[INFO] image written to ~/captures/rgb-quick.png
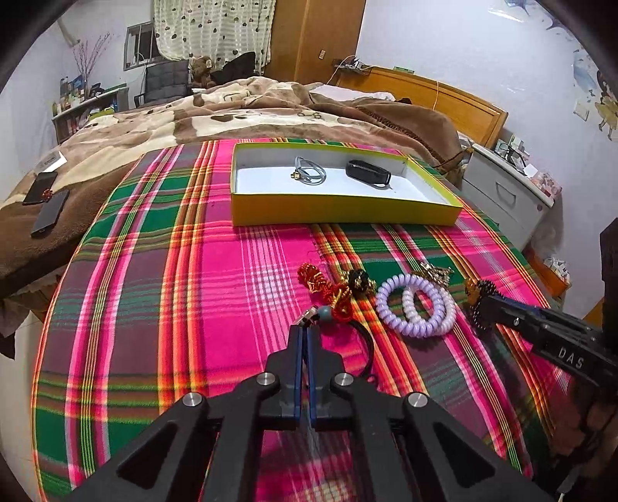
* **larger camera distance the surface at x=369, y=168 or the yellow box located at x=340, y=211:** surface at x=369, y=168
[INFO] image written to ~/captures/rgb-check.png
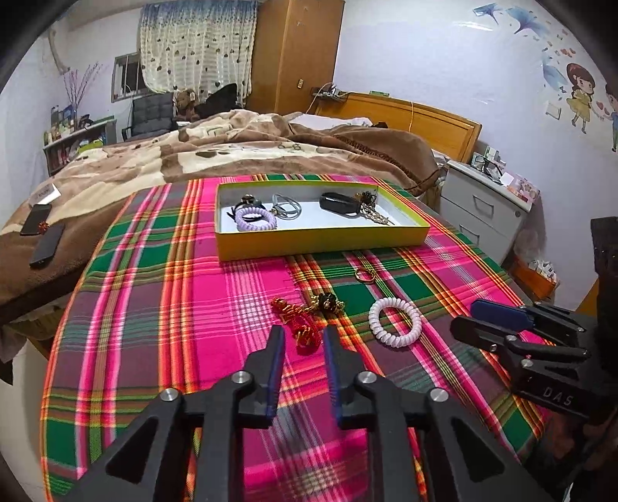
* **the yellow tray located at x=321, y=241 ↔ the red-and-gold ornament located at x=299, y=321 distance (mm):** 103
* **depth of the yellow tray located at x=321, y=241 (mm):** 259
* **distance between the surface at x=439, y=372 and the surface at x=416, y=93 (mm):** 1725
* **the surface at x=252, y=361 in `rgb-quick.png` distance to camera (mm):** 129
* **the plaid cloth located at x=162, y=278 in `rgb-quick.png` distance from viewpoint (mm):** 156
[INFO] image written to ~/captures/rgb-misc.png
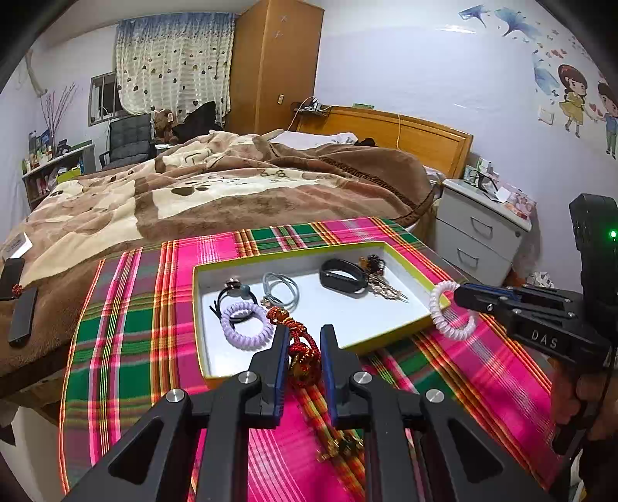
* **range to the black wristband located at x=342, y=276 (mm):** 294
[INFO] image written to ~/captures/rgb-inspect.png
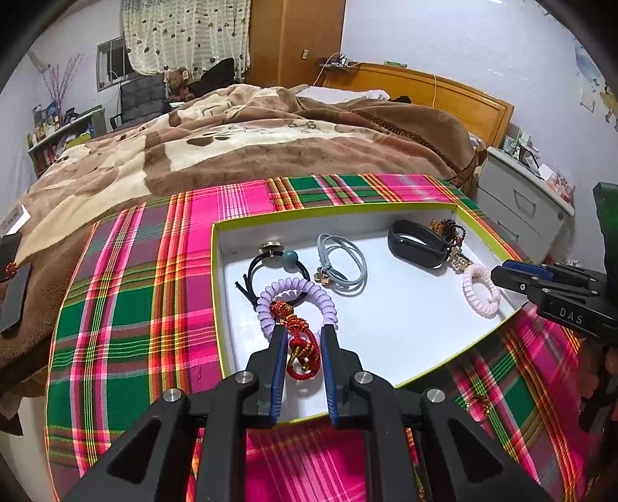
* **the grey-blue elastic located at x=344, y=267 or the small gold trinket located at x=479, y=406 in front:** small gold trinket
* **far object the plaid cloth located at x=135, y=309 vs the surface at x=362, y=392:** plaid cloth located at x=135, y=309
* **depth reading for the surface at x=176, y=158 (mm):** 496
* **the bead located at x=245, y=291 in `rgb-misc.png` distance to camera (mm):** 271
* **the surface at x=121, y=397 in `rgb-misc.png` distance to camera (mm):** 144
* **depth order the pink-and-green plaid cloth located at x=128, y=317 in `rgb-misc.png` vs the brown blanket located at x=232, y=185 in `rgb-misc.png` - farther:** brown blanket
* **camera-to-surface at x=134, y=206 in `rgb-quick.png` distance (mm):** 210
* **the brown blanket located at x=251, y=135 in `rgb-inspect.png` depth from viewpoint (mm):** 600
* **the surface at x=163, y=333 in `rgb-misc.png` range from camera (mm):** 214
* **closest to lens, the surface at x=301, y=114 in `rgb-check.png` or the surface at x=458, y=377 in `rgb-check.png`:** surface at x=458, y=377 in `rgb-check.png`
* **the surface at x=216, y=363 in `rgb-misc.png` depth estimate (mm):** 199
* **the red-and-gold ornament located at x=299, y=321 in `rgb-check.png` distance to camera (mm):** 188
